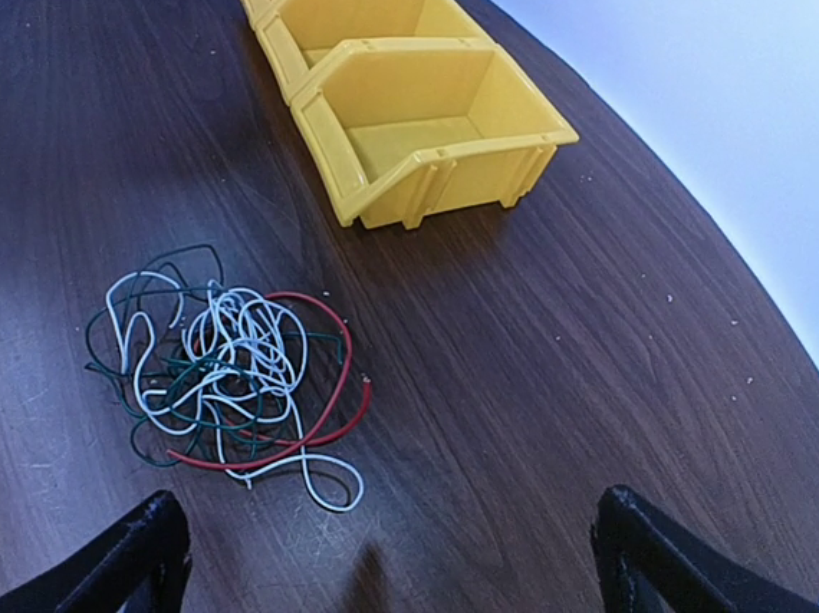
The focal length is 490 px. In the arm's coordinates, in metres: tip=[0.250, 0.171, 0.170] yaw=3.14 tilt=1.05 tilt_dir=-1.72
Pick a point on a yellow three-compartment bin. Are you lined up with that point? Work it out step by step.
Yellow three-compartment bin: at (421, 118)
Where the gripper would land, going straight down: (319, 551)
Gap right in the picture: about 0.066 m
Gap up in the picture: about 0.334 m
Picture right, in the arm's axes = (cos(yaw), sin(yaw)) = (cos(3.14), sin(3.14)) = (-1.000, 0.002)
Picture up, in the arm's axes = (-sin(yaw), cos(yaw)) = (-0.002, -1.000)
Move = gap right * picture right + gap up * picture up = 0.066 * (-1.000, 0.002) + 0.334 * (-0.002, -1.000) = (-0.067, -0.334) m
New position = tip + move = (0.250, 0.171) + (-0.067, -0.334) = (0.183, -0.163) m
Distance to move = sqrt((-0.067)^2 + (-0.334)^2) = 0.341 m
Lined up (within 0.02 m)? 0.341 >= 0.02, so no
